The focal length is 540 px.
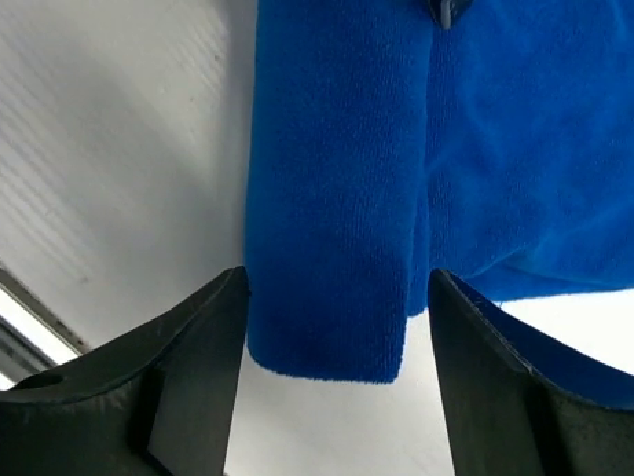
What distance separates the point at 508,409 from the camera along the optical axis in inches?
3.12

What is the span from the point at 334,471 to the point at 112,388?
200 millimetres

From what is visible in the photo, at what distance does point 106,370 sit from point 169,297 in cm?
12.3

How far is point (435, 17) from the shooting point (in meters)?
0.155

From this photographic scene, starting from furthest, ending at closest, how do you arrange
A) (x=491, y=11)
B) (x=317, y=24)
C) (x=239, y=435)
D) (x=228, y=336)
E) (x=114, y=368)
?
(x=239, y=435) > (x=491, y=11) > (x=317, y=24) > (x=228, y=336) > (x=114, y=368)

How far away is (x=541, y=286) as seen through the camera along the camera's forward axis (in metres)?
0.238

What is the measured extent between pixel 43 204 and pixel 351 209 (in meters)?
0.102

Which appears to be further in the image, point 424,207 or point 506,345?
point 424,207

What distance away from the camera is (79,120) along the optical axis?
0.176 m

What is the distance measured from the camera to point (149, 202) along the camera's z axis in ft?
0.624

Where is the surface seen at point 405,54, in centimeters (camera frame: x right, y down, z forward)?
(2.6, -5.5, 16.0)

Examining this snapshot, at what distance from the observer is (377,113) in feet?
0.523

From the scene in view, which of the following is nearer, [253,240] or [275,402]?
[253,240]

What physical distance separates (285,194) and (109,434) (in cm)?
10.9

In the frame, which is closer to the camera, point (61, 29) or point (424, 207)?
point (61, 29)

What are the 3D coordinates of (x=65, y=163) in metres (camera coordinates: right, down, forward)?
(-0.082, -0.025, 0.179)

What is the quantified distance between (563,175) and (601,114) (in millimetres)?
31

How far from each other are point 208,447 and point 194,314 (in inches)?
1.05

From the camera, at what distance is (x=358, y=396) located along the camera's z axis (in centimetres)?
24.0

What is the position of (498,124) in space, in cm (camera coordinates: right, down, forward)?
(6.9, -4.3, 20.2)

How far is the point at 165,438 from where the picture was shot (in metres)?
0.083

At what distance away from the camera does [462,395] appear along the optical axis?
0.110m

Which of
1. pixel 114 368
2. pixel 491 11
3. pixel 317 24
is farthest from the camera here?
pixel 491 11
